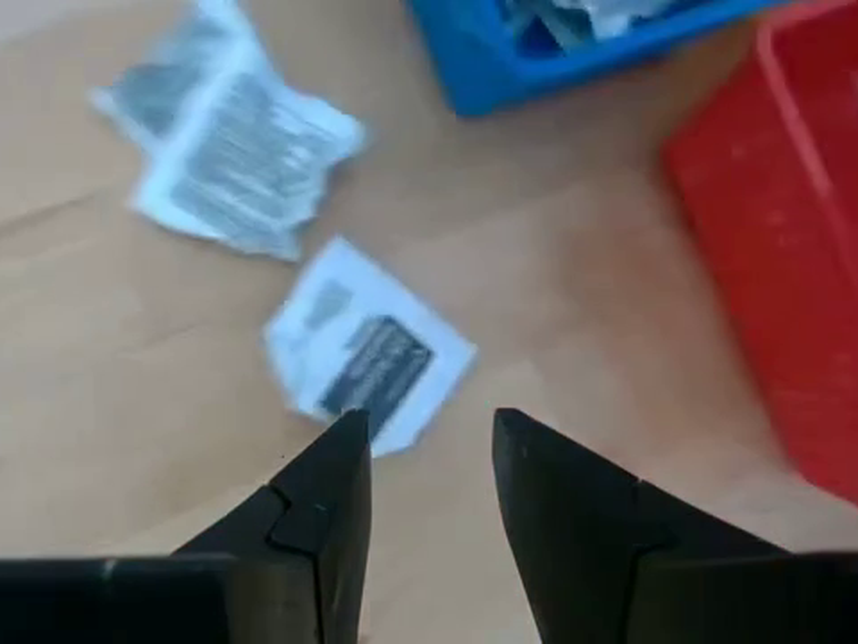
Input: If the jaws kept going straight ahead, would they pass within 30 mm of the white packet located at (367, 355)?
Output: yes
